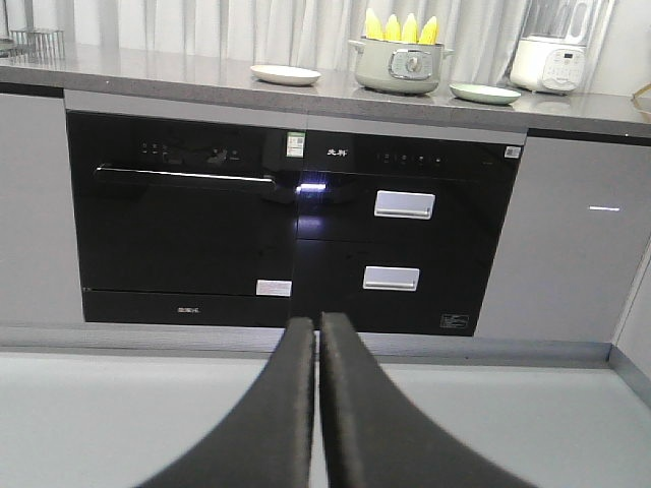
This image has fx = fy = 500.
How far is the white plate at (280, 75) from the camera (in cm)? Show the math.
Real size ≈ 17.9 cm
Edge pixels: (251, 72), (317, 79)
Size in pixels = √((317 - 251)² + (79 - 72)²) = 66 px
Depth = focal length × real size / size in pixels = 500 × 17.9 / 66 = 135.6 cm
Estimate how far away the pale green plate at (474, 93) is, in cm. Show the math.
Real size ≈ 18.2 cm
Edge pixels: (449, 90), (518, 98)
Size in pixels = √((518 - 449)² + (98 - 90)²) = 69 px
Depth = focal length × real size / size in pixels = 500 × 18.2 / 69 = 131.9 cm
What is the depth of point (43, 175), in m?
1.27
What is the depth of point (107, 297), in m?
1.43
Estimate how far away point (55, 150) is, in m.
1.25
